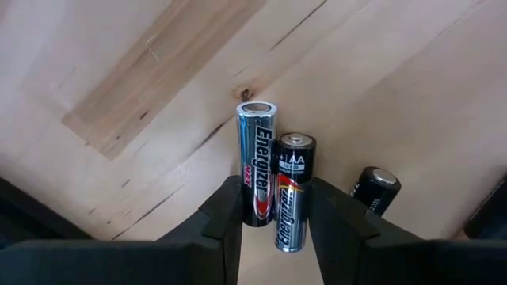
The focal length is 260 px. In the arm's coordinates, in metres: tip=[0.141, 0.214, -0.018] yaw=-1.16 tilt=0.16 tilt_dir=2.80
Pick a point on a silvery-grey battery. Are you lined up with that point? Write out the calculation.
Silvery-grey battery: pixel (256, 113)
Spot straight below the gripper: (278, 189)
Offset right in the image ≈ -0.008 m
Offset up in the image ≈ 0.039 m
Image right, in the arm's axes = (cos(yaw), sin(yaw)) = (cos(-1.16), sin(-1.16)) = (0.399, -0.917)
Image up, in the arm's axes = (-sin(yaw), cos(yaw)) = (0.917, 0.399)
Move = offset right × image right + offset up × image up = -0.008 × (0.399, -0.917) + 0.039 × (0.917, 0.399) = (0.033, 0.023) m
New position = tip + move = (0.141, 0.214) + (0.033, 0.023) = (0.174, 0.237) m
Distance to move = √(0.033² + 0.023²) = 0.040 m
Lined up (within 0.02 m)? 0.040 ≥ 0.02, so no
